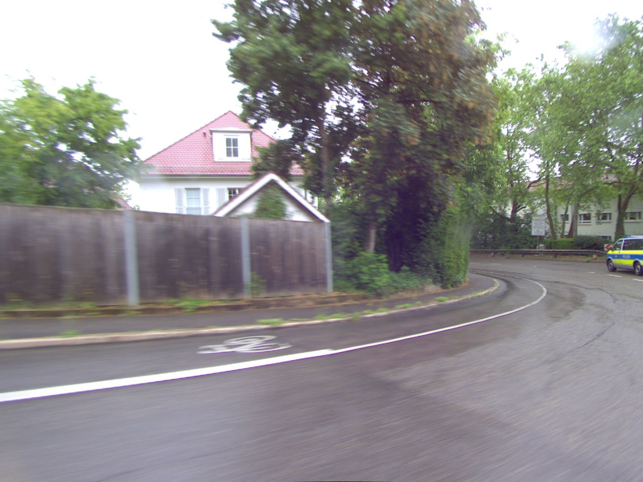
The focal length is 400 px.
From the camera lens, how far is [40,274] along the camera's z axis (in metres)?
7.36

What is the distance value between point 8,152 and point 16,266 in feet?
20.9

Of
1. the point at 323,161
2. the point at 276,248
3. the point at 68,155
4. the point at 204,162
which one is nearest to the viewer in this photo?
the point at 276,248

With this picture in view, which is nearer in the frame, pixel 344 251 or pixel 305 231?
pixel 305 231

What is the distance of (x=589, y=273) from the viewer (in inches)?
809

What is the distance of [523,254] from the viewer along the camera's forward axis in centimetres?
3691

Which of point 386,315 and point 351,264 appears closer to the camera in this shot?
point 386,315

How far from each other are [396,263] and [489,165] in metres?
5.56

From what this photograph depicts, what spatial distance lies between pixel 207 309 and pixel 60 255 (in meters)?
2.75

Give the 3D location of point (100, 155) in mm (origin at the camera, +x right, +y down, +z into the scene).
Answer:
(-8535, -3197, 15915)

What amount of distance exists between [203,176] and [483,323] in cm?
1886

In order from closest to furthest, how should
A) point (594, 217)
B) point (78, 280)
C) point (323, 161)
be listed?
point (78, 280) → point (323, 161) → point (594, 217)

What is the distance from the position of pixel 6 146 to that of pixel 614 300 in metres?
18.9

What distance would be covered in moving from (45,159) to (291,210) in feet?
33.2

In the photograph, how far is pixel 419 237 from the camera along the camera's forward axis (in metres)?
13.8

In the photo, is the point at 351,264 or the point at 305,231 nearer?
the point at 305,231

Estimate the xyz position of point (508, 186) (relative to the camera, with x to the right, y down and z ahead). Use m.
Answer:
(18.59, -5.16, 38.29)

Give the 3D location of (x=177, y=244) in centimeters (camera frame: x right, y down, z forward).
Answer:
(-294, 7, 833)

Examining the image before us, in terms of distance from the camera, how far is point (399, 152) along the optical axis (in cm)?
1040

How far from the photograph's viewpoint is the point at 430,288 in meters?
13.9

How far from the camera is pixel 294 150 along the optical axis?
503 inches

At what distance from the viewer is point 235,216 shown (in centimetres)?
1036

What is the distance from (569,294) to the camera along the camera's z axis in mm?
12854
